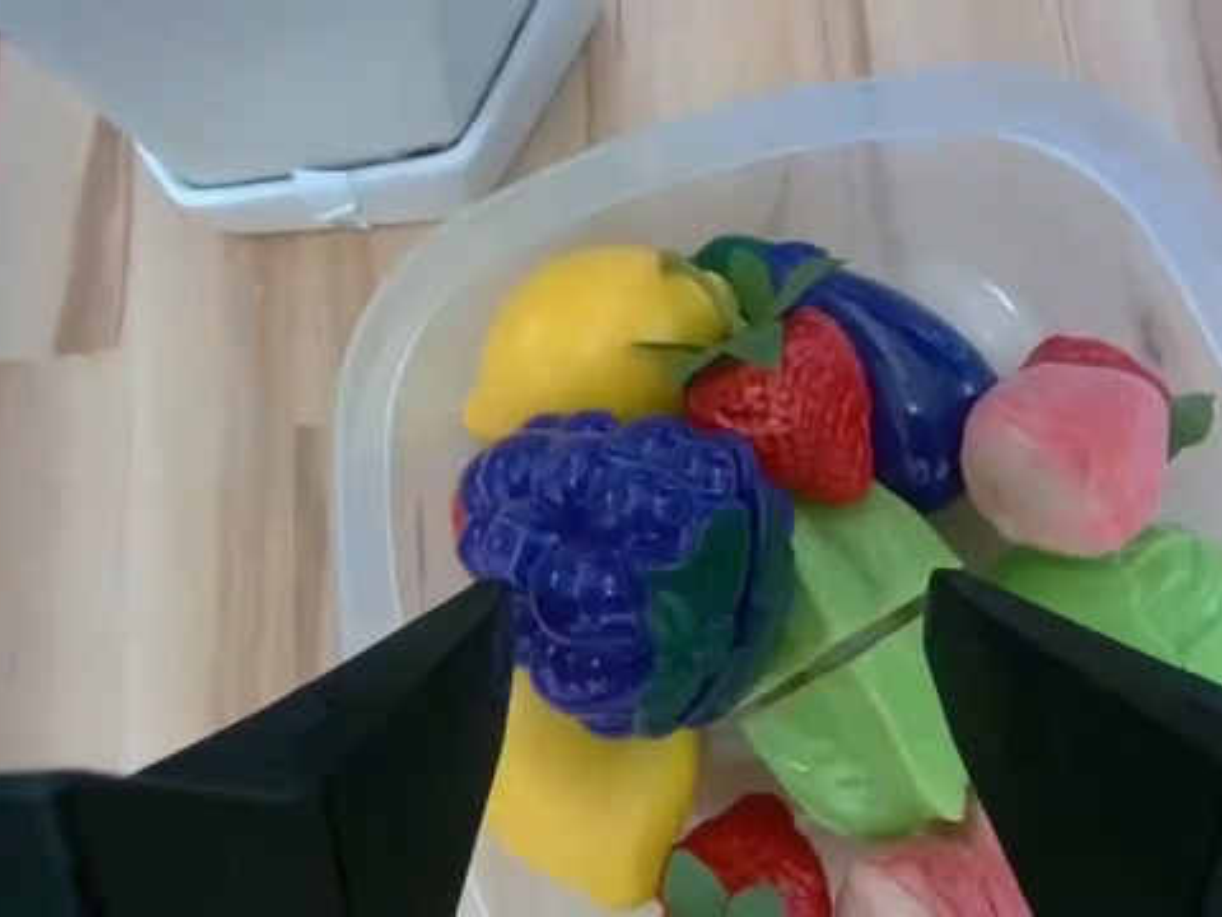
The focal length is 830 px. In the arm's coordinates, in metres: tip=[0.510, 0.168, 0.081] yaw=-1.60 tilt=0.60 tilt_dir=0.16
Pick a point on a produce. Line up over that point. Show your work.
Produce: at (627, 518)
Spot straight below the gripper: (715, 612)
Error right in the image ~ -0.011 m
Error up in the image ~ 0.013 m
Image right, in the arm's axes = (cos(yaw), sin(yaw)) = (cos(-1.60), sin(-1.60)) = (-0.029, -1.000)
Image up, in the arm's axes = (-sin(yaw), cos(yaw)) = (1.000, -0.029)
Move = error right * image right + error up * image up = -0.011 * (-0.029, -1.000) + 0.013 * (1.000, -0.029) = (0.013, 0.011) m
New position = tip + move = (0.510, 0.168) + (0.013, 0.011) = (0.523, 0.179) m
Distance to move = sqrt(0.013**2 + 0.011**2) = 0.017 m
Lined up to begin with (within 0.02 m)? 0.017 < 0.02, so yes
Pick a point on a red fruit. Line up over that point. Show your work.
Red fruit: at (747, 844)
Spot straight below the gripper: (715, 612)
Error right in the image ~ 0.003 m
Error up in the image ~ -0.037 m
Image right, in the arm's axes = (cos(yaw), sin(yaw)) = (cos(-1.60), sin(-1.60)) = (-0.029, -1.000)
Image up, in the arm's axes = (-sin(yaw), cos(yaw)) = (1.000, -0.029)
Move = error right * image right + error up * image up = 0.003 * (-0.029, -1.000) + (-0.037) * (1.000, -0.029) = (-0.037, -0.002) m
New position = tip + move = (0.510, 0.168) + (-0.037, -0.002) = (0.473, 0.166) m
Distance to move = sqrt((-0.037)**2 + (-0.002)**2) = 0.037 m
Lined up to begin with (within 0.02 m)? 0.037 >= 0.02, so no
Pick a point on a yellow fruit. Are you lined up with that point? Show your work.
Yellow fruit: at (607, 296)
Spot straight below the gripper: (715, 612)
Error right in the image ~ -0.019 m
Error up in the image ~ 0.058 m
Image right, in the arm's axes = (cos(yaw), sin(yaw)) = (cos(-1.60), sin(-1.60)) = (-0.029, -1.000)
Image up, in the arm's axes = (-sin(yaw), cos(yaw)) = (1.000, -0.029)
Move = error right * image right + error up * image up = -0.019 * (-0.029, -1.000) + 0.058 * (1.000, -0.029) = (0.059, 0.017) m
New position = tip + move = (0.510, 0.168) + (0.059, 0.017) = (0.569, 0.185) m
Distance to move = sqrt(0.059**2 + 0.017**2) = 0.061 m
Lined up (within 0.02 m)? 0.061 >= 0.02, so no
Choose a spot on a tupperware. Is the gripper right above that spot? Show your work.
Tupperware: at (996, 192)
Spot straight below the gripper: (715, 612)
Error right in the image ~ 0.067 m
Error up in the image ~ 0.102 m
Image right, in the arm's axes = (cos(yaw), sin(yaw)) = (cos(-1.60), sin(-1.60)) = (-0.029, -1.000)
Image up, in the arm's axes = (-sin(yaw), cos(yaw)) = (1.000, -0.029)
Move = error right * image right + error up * image up = 0.067 * (-0.029, -1.000) + 0.102 * (1.000, -0.029) = (0.100, -0.070) m
New position = tip + move = (0.510, 0.168) + (0.100, -0.070) = (0.610, 0.098) m
Distance to move = sqrt(0.100**2 + (-0.070)**2) = 0.122 m
Lined up (within 0.02 m)? 0.122 >= 0.02, so no
